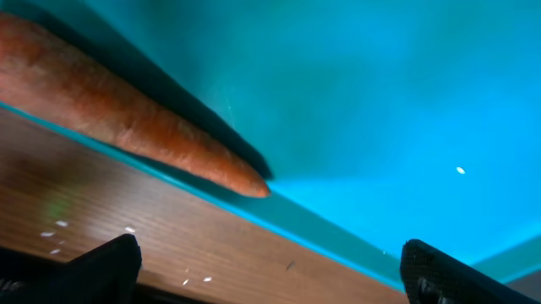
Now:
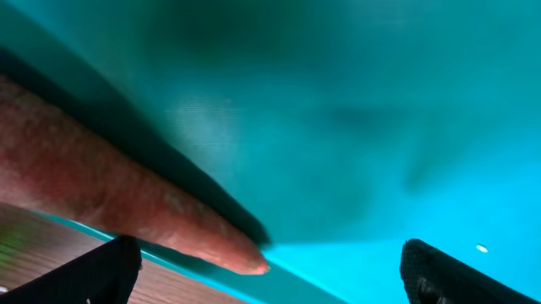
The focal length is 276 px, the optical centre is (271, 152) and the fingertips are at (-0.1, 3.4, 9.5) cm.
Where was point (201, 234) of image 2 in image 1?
[209, 156]
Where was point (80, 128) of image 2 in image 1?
[108, 71]
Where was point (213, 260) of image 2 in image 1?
[221, 181]
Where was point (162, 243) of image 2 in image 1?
[179, 164]
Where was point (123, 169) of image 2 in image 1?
[143, 101]
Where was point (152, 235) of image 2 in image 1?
[170, 155]
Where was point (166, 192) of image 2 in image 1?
[179, 122]
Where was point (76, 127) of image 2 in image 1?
[106, 70]
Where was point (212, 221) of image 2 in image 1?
[218, 147]
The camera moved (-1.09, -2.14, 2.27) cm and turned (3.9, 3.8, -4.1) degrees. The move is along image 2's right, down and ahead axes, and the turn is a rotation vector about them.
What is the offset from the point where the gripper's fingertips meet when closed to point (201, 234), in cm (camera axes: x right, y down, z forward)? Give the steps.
In image 1: (209, 156)
Lens distortion: small
Corrected for the turn = (209, 156) rotated by (-3.9, -3.8, 4.1) degrees = (188, 170)
Disparity in y = 170 - 234 = -64 px
Pixels from centre = 170 - 152 = 18 px
Depth = (focal length · move down - pixels from centre · move ahead) / disparity = (276 · (-2.14) - 18 · 2.27) / (-64) = (-590.64 - 40.86) / (-64) = -631.5 / (-64) = 9.9 cm
Right of the camera = (x - centre x) · depth / focal length = (201 - 271) · 9.9 / 276 = -2.5 cm
Down from the camera = (y - centre y) · depth / focal length = (234 - 152) · 9.9 / 276 = 2.9 cm
Offset = (right, down, depth) - fingertips = (-2.5, 2.9, 9.9) - (-0.1, 3.4, 9.5) = (-2.4, -0.5, 0.4) cm
If I closed now, would that point be between the fingertips? maybe
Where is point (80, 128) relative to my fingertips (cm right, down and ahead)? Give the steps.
In image 1: (108, 71)
Lens distortion: small
Corrected for the turn = (108, 71) rotated by (-3.9, -3.8, 4.1) degrees = (92, 76)
Disparity in y = 76 - 128 = -52 px
Pixels from centre = 76 - 152 = -76 px
Depth = (focal length · move down - pixels from centre · move ahead) / disparity = (276 · (-2.14) - (-76) · 2.27) / (-52) = (-590.64 - (-172.52)) / (-52) = -418.12 / (-52) = 8.0 cm
Right of the camera = (x - centre x) · depth / focal length = (80 - 271) · 8.0 / 276 = -5.5 cm
Down from the camera = (y - centre y) · depth / focal length = (128 - 152) · 8.0 / 276 = -0.7 cm
Offset = (right, down, depth) - fingertips = (-5.5, -0.7, 8.0) - (-0.1, 3.4, 9.5) = (-5.4, -4.1, -1.5) cm
If I closed now, would that point be between the fingertips? no
